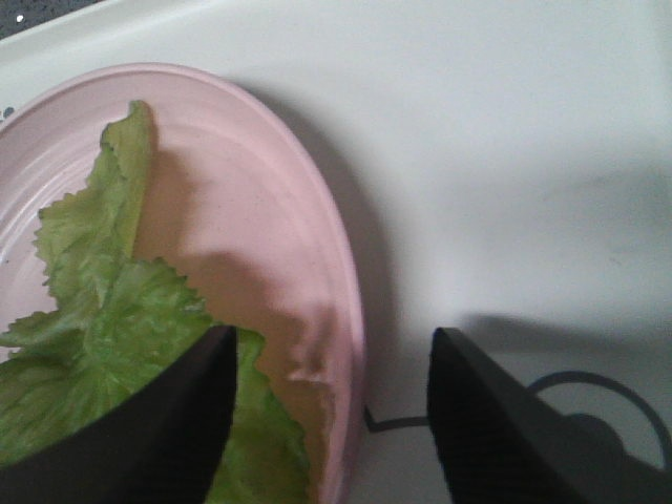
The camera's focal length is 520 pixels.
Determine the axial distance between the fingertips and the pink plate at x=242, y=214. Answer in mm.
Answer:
About 59 millimetres.
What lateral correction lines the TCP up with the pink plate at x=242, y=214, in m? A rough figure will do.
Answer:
0.03 metres left, roughly.
